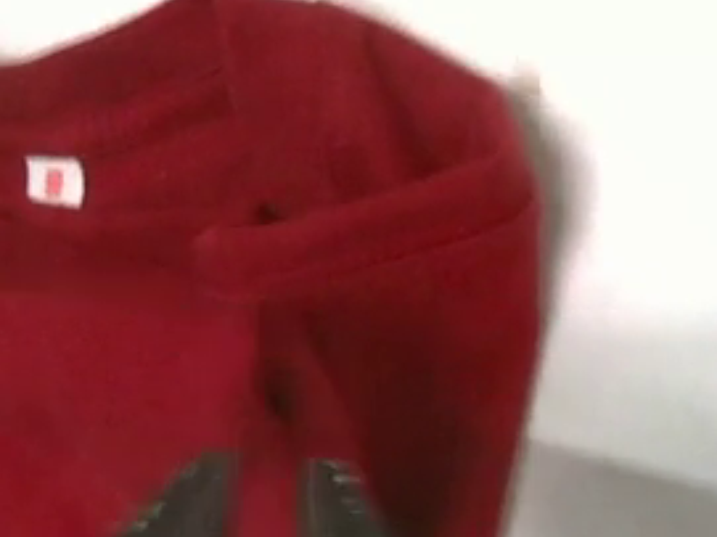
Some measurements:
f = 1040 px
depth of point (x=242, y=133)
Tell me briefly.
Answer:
About 220 millimetres from the camera.
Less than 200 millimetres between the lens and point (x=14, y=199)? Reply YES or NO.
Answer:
NO
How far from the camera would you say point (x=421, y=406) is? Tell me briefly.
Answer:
Estimated at 200 millimetres.
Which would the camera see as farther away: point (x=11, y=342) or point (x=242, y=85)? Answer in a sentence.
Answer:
Point (x=11, y=342) is deeper.
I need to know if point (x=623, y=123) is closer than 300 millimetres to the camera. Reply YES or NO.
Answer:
YES
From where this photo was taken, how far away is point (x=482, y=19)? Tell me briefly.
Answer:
Close to 193 millimetres.
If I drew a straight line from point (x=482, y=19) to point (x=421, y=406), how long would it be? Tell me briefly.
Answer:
Estimated: 72 millimetres.
